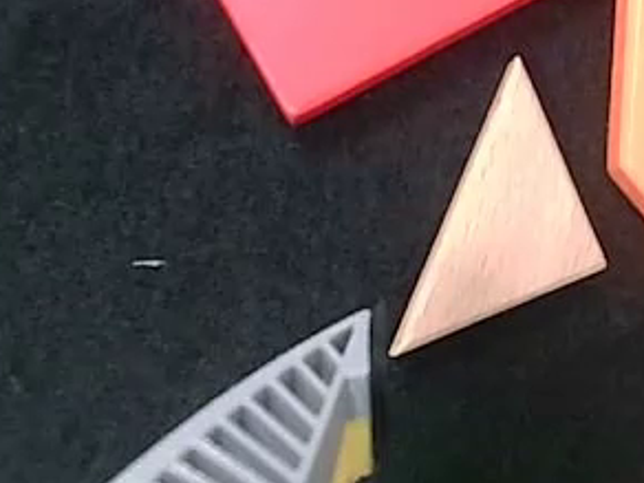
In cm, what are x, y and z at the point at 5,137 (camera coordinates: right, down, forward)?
(-4.6, -1.5, 15.3)

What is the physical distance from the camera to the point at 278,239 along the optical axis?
0.500 ft

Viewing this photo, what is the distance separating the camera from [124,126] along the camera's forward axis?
0.153 m

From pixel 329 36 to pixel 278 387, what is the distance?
0.064 meters

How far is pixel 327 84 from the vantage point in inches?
6.04

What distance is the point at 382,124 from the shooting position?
0.504 ft

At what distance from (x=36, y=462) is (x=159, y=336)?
24 mm

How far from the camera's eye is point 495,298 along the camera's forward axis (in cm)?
15.2

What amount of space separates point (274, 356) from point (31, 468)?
3.7cm

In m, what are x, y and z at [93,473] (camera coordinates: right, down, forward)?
(-0.032, 0.033, 0.151)

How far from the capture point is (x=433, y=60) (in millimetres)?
154

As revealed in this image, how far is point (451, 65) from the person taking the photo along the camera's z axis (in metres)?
0.154

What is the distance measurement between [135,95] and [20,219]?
24 mm

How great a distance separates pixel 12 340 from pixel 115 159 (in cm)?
3.0

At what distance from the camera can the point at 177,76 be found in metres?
0.154

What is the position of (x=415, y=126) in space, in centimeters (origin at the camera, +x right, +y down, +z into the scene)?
(1.4, -1.8, 15.3)

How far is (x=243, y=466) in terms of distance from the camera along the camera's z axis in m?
0.100

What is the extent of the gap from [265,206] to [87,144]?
0.091 feet
